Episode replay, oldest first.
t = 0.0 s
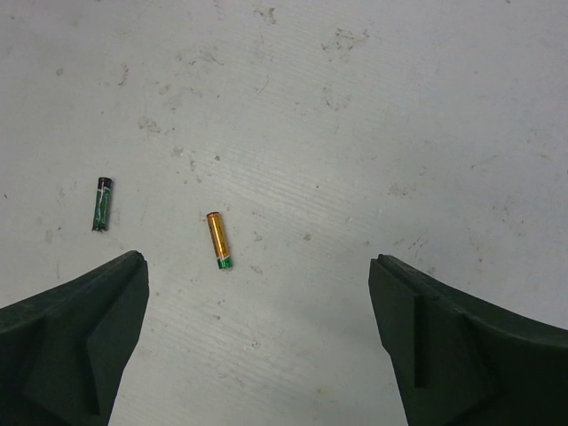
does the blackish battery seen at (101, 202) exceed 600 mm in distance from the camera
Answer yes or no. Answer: No.
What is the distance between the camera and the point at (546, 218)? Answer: 277 mm.
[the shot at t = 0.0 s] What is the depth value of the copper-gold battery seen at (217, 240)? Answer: 286 mm.
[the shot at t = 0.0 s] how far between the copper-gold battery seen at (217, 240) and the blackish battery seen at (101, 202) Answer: 100 mm.
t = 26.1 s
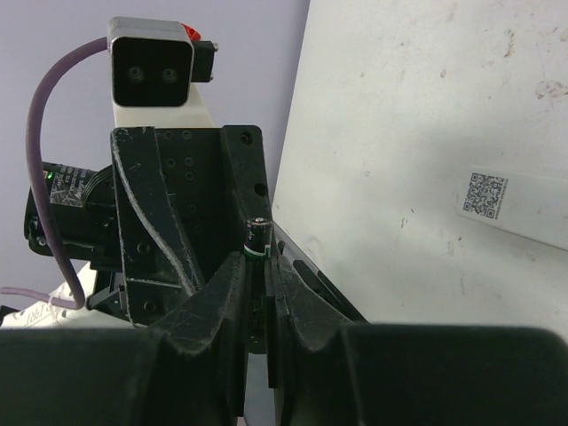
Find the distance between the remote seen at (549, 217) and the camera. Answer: 208 mm.
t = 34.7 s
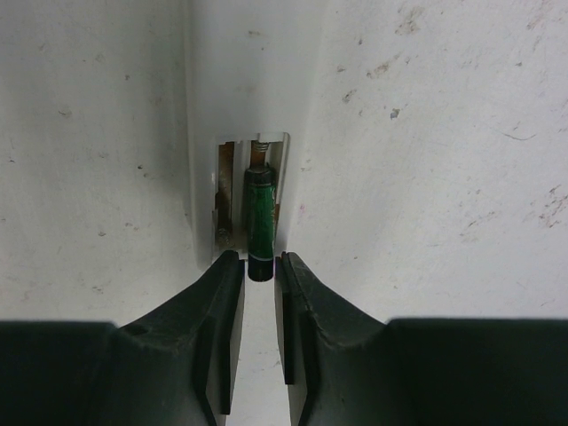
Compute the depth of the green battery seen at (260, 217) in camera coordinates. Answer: 129 mm.
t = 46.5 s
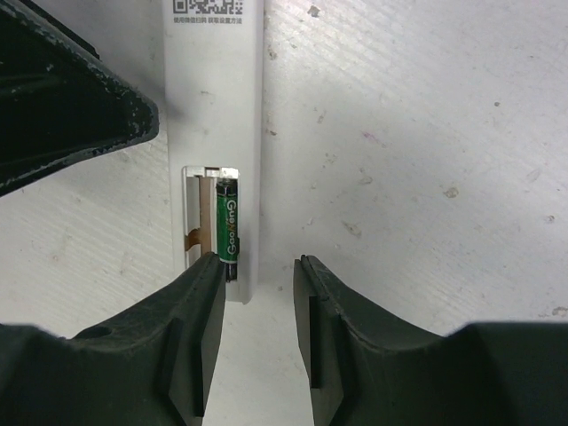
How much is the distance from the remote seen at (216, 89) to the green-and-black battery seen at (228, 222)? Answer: 52 mm.
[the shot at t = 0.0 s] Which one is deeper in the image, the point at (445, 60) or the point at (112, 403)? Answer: The point at (445, 60).
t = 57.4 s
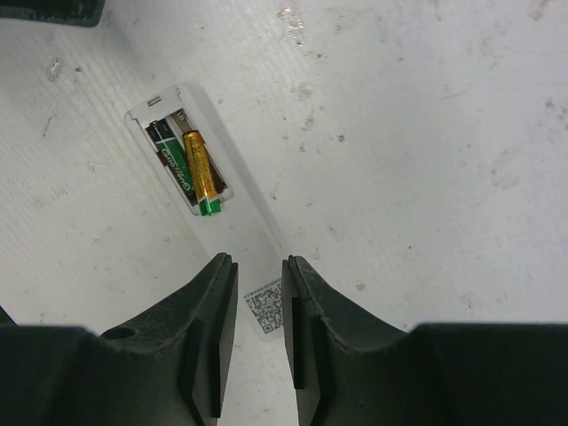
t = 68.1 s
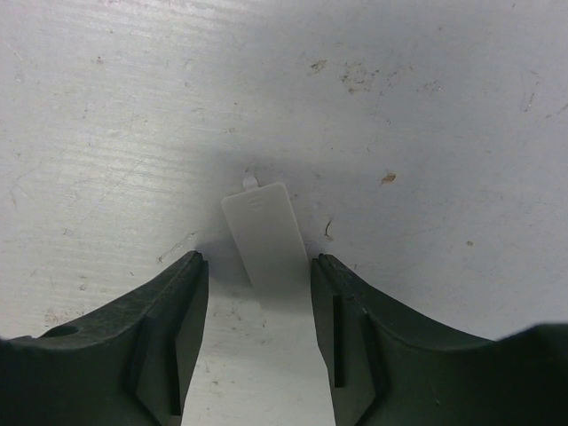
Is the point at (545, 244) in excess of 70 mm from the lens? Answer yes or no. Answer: Yes.
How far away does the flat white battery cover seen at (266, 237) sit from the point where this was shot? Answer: 146 mm.
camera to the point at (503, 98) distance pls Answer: 128 mm.
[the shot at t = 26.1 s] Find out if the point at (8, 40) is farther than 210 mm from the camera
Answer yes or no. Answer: Yes.
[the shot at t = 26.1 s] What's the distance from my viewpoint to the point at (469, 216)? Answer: 286 mm.
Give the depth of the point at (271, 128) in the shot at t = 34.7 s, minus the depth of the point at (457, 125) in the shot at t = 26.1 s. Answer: -190 mm.
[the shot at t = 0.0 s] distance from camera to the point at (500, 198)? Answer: 281 mm.
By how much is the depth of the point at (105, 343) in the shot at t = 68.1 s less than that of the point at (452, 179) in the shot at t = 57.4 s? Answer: 171 mm.
